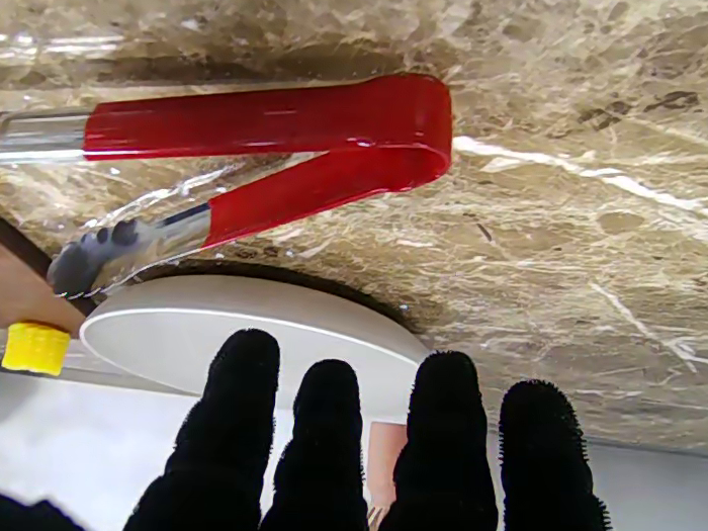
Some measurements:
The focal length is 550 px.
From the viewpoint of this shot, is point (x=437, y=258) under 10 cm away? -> No
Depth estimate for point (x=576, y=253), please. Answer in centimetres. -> 26.3 cm.
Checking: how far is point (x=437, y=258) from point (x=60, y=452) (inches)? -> 24.2 in or so.
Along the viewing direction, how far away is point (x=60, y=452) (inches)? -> I'd say 26.0 in.
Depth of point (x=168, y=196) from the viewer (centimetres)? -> Looks like 24.5 cm.
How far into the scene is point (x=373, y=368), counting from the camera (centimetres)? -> Point (x=373, y=368) sits about 39.9 cm away.
